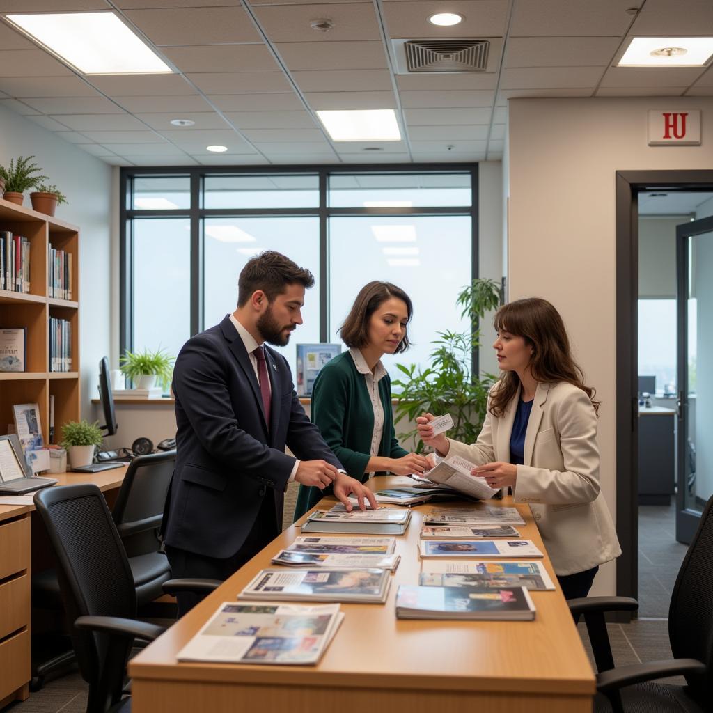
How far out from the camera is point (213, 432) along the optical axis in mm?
2074

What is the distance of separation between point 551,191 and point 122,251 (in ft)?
11.4

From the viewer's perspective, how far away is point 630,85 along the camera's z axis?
13.9 feet

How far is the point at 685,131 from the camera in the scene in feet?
14.4

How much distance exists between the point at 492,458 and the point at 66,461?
8.89 ft

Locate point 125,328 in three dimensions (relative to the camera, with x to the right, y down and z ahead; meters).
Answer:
(-1.87, -0.22, 6.29)

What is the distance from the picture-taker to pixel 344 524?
212 cm

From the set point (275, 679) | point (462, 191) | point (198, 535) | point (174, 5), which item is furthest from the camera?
point (462, 191)

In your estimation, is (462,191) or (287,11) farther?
(462,191)

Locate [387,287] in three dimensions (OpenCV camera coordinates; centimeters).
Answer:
(11, -25, 285)

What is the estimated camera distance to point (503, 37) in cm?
363

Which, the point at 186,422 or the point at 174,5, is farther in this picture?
the point at 174,5

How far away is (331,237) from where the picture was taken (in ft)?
20.6

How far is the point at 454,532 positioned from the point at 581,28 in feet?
8.37

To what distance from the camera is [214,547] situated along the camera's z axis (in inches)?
83.6

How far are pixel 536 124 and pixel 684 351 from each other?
2.29 metres

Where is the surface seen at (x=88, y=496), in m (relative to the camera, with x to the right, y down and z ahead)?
(-0.75, 0.39, 2.16)

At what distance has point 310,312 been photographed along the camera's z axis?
6.27 meters

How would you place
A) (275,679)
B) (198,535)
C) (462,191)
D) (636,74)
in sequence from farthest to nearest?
1. (462,191)
2. (636,74)
3. (198,535)
4. (275,679)

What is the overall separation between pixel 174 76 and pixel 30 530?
242cm

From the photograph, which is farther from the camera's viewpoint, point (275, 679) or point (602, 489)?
point (602, 489)

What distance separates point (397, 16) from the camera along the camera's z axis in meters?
3.40

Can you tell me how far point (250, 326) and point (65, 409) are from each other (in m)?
2.78
